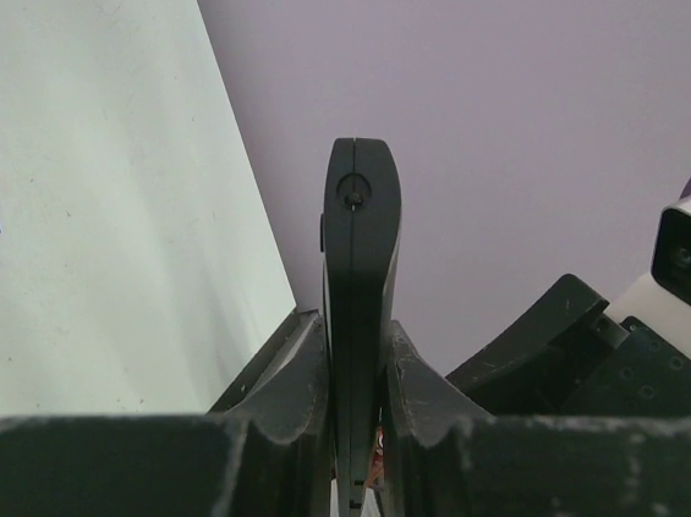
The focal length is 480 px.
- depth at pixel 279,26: 727 mm
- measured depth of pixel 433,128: 720 mm
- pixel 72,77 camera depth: 398 mm
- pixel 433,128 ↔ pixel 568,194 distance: 226 mm
